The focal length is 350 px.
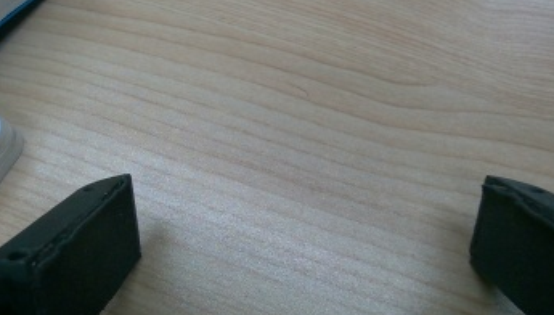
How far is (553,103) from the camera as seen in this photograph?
11.9 cm

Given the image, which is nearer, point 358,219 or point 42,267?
point 42,267

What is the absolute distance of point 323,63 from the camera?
0.416ft

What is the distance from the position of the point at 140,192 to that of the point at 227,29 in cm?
7.0

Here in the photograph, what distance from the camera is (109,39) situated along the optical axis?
0.133 metres

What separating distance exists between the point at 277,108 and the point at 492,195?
67mm

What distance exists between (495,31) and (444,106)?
4.5 centimetres

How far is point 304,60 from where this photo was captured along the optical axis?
127mm

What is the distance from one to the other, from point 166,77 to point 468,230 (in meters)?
0.108

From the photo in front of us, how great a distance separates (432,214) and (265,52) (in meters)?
0.079

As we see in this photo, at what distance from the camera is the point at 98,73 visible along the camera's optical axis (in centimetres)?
12.5

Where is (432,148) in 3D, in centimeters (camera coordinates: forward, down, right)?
(11.1, -0.3, 4.9)

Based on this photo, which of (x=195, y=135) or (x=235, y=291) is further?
(x=195, y=135)

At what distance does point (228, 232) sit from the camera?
98mm

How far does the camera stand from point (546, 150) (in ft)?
0.364

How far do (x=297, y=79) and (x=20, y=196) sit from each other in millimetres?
95

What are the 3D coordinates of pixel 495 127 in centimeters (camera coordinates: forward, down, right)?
(11.5, -1.0, 7.1)

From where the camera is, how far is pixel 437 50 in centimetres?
13.0

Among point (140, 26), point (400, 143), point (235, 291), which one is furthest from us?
point (140, 26)

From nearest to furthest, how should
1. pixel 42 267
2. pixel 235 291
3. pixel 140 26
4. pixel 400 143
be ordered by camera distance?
pixel 42 267 < pixel 235 291 < pixel 400 143 < pixel 140 26

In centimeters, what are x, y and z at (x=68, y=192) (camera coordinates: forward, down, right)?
(10.3, 1.0, -6.3)

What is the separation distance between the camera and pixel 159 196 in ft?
0.338

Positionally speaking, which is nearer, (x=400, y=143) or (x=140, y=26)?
(x=400, y=143)
